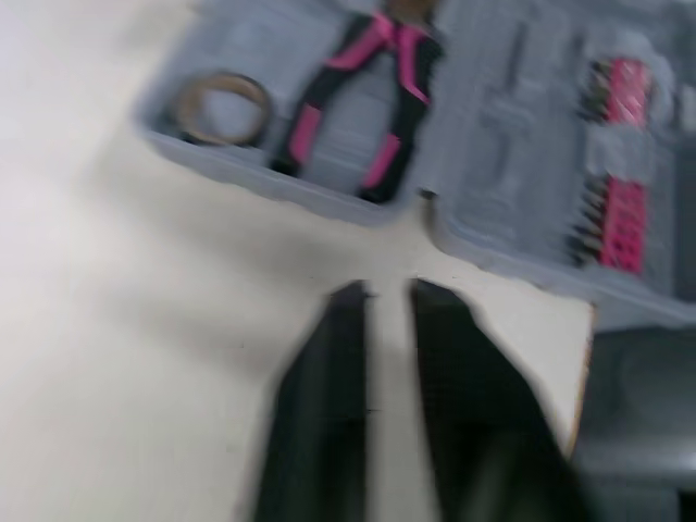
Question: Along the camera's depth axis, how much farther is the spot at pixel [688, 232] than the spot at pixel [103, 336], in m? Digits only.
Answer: 0.034

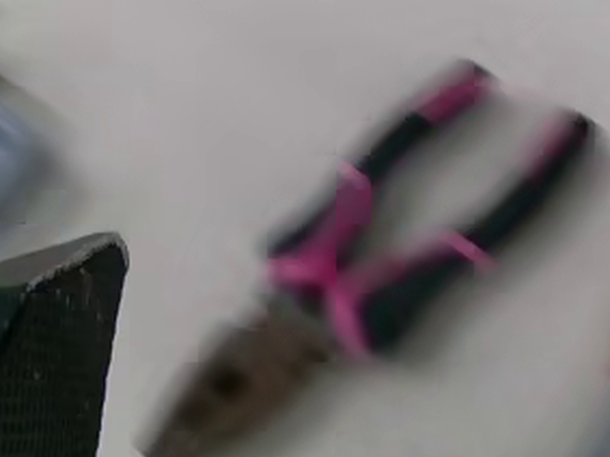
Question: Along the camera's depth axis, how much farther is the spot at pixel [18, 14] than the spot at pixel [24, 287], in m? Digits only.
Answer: 0.278

